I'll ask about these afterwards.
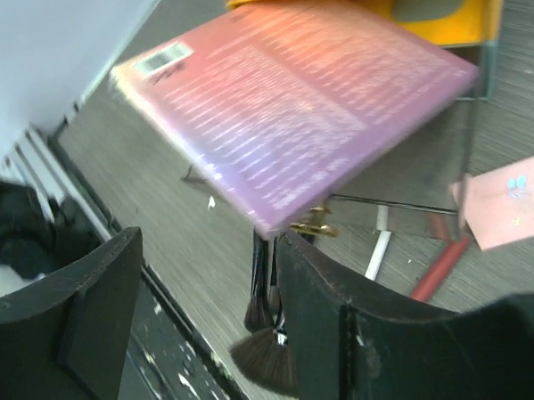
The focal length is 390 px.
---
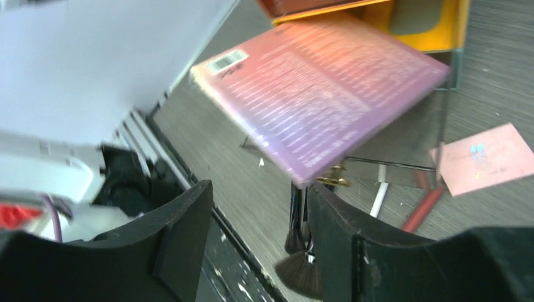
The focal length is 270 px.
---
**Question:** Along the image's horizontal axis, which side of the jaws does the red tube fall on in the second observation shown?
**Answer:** right

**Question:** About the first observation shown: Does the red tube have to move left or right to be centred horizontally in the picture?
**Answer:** left

